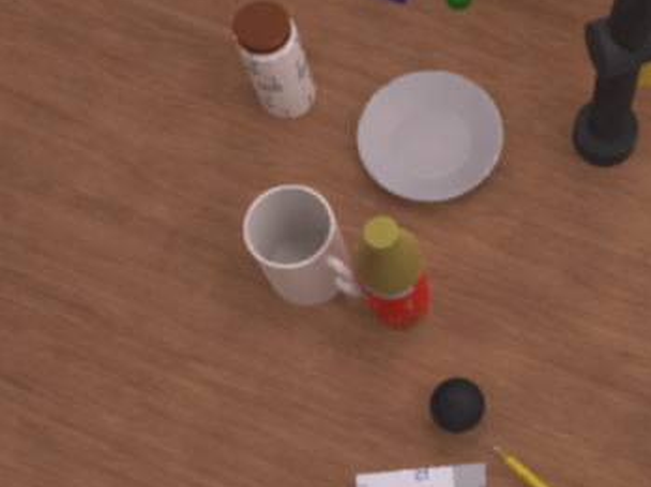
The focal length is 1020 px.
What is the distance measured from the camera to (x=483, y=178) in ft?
3.51

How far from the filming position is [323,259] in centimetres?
98.4

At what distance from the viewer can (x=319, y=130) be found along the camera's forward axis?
1147 millimetres

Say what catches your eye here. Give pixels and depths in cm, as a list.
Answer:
- mug [295, 238]: 109.9 cm

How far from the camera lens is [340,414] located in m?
1.02

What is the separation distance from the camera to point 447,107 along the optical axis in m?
1.13

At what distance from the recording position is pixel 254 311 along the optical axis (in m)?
1.08
